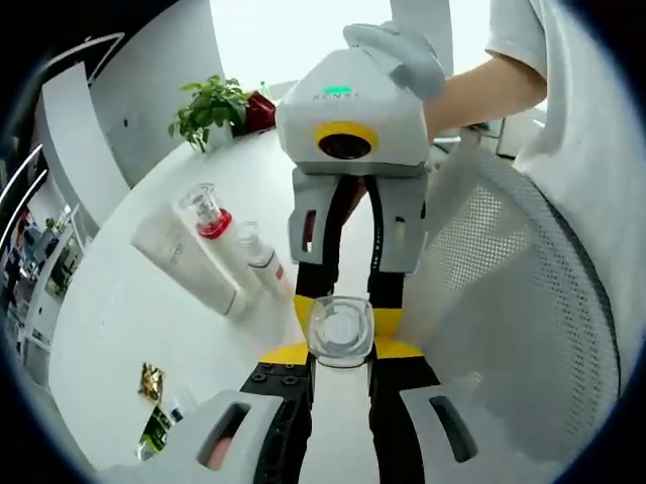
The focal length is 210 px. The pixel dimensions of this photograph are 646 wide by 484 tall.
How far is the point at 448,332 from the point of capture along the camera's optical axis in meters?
0.202

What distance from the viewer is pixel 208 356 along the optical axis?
0.229 meters

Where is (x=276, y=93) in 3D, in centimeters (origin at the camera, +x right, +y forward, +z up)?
(-53.3, 178.5, 154.1)

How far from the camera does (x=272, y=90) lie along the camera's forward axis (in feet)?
5.745

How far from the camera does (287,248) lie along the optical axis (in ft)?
1.132

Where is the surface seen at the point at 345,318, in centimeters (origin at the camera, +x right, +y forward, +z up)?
(0.8, 9.2, -3.4)

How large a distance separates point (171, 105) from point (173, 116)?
0.158 m

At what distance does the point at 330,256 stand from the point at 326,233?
0.050 feet

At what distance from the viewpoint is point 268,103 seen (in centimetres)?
81.4

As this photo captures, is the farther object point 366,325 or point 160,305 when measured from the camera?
point 160,305

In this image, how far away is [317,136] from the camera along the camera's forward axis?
8.0 centimetres

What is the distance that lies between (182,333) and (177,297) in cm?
7.3

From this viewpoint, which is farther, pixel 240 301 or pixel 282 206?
pixel 282 206

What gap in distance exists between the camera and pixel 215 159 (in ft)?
2.282

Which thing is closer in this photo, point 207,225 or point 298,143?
point 298,143

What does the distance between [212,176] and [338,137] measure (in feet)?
2.147

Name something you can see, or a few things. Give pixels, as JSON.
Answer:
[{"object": "counter", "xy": [121, 303]}]

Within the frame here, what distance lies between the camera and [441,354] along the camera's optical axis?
0.200 m
